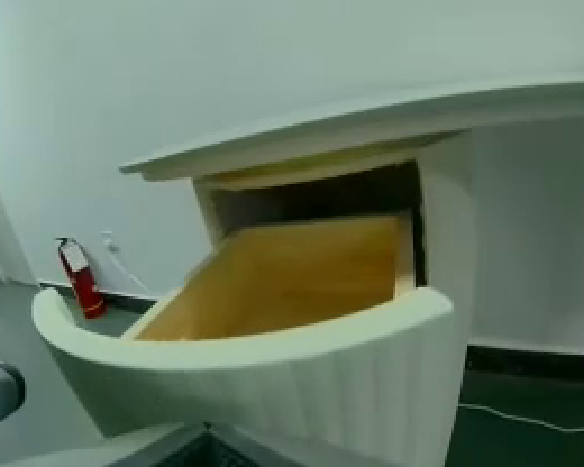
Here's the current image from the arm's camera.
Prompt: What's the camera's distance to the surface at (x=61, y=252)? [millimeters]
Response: Roughly 1440 millimeters

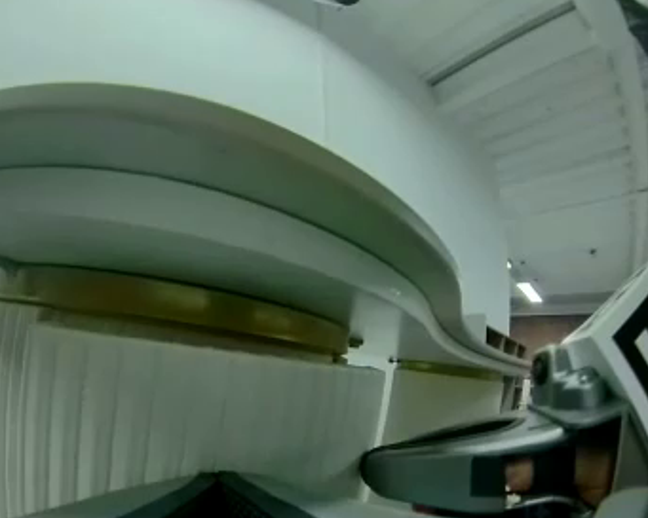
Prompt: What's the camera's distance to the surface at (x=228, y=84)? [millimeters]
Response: Roughly 865 millimeters

